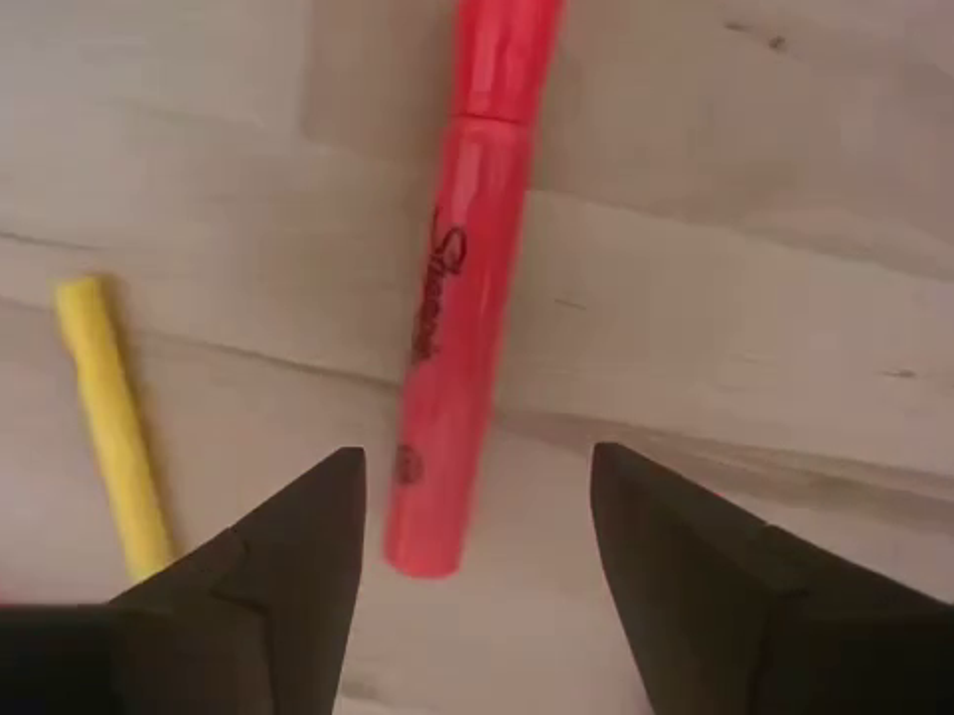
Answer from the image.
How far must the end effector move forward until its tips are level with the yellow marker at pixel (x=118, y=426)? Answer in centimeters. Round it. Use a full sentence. The axial distance from the jaws to the yellow marker at pixel (x=118, y=426) is 3 cm.
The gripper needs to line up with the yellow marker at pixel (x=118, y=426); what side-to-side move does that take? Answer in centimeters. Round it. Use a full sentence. The left/right gap between the gripper fingers and the yellow marker at pixel (x=118, y=426) measures 8 cm left.
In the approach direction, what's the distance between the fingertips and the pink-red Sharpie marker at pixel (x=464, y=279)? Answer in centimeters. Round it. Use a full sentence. Moving straight along its axis, the tool tip reaches the level of the pink-red Sharpie marker at pixel (x=464, y=279) after 2 cm.
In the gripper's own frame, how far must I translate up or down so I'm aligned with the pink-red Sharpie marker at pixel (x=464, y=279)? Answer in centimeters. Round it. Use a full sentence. The up/down move of the end effector in its own frame that lines it up with the pink-red Sharpie marker at pixel (x=464, y=279) is 3 cm up.
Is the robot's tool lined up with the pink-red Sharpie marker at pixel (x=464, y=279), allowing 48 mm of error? yes
